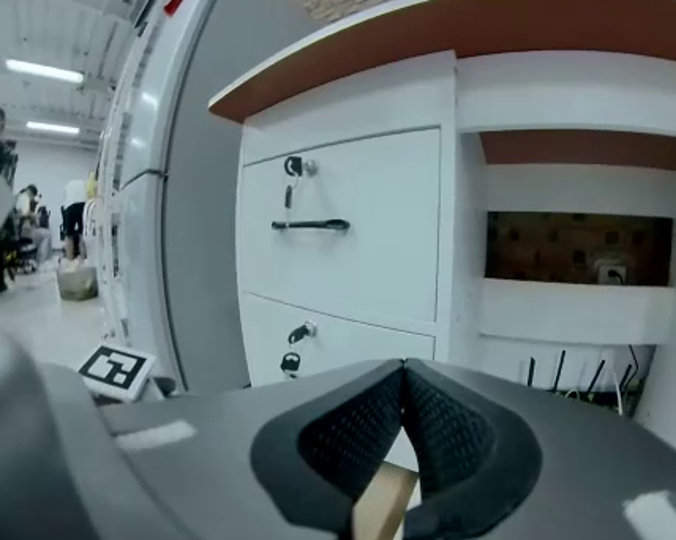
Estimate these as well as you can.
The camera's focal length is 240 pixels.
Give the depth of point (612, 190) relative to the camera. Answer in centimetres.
28.3 centimetres
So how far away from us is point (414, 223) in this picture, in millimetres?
194 millimetres
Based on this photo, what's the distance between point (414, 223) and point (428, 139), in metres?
0.075 metres
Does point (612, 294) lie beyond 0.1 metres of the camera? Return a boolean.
true
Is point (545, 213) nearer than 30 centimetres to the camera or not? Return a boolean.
false
